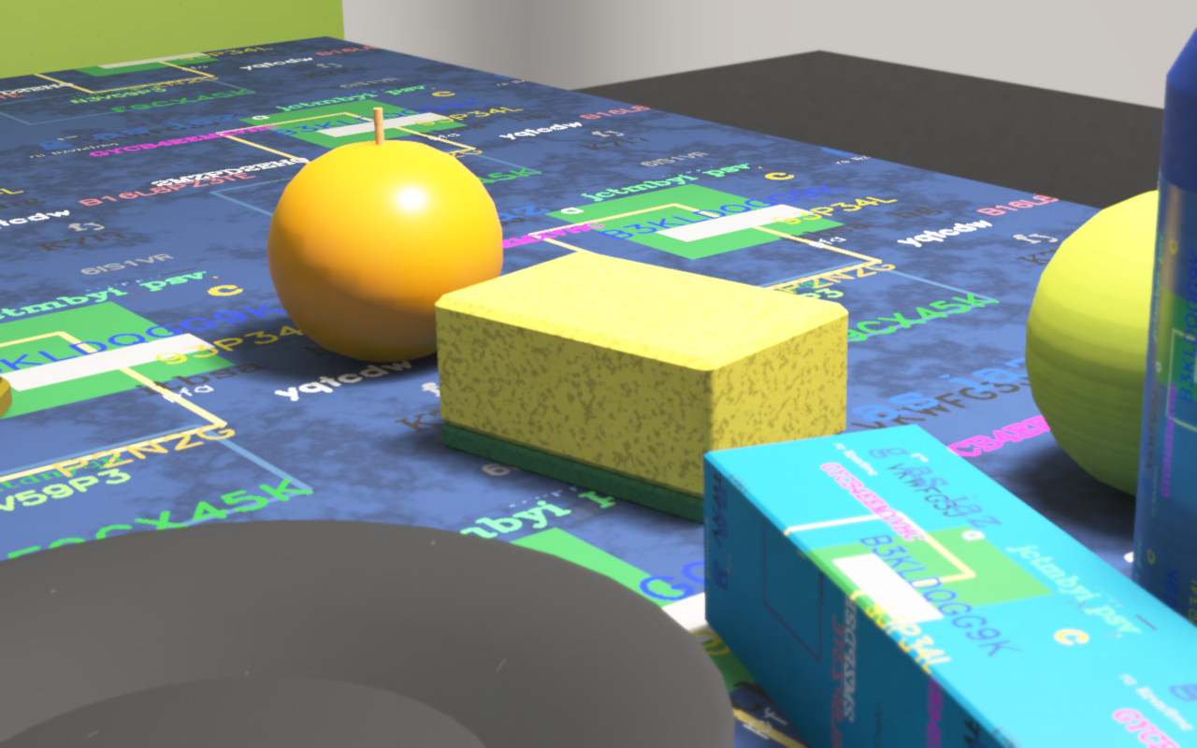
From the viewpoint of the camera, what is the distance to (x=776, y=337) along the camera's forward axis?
1.500ft

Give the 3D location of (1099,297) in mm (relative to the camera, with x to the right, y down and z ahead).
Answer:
(108, -16, 430)

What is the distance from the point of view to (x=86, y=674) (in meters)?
0.37

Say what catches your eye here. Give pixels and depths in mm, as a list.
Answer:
- sponge (634, 374): 452 mm

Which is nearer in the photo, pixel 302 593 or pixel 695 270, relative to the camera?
pixel 302 593

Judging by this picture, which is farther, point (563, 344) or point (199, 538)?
point (563, 344)

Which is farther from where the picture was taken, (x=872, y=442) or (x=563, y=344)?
(x=563, y=344)

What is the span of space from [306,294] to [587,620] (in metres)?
0.20

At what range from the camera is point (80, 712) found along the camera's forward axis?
365 mm

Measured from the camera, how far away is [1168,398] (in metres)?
0.34

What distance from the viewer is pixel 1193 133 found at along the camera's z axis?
32.7cm

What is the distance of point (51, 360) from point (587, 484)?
0.629ft

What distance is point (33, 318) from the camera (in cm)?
61.9

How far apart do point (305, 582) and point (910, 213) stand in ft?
1.25

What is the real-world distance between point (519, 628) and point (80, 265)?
35.6 cm

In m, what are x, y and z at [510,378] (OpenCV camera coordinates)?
(-0.021, 0.001, 0.480)

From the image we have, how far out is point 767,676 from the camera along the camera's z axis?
371 millimetres

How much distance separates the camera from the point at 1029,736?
282 mm
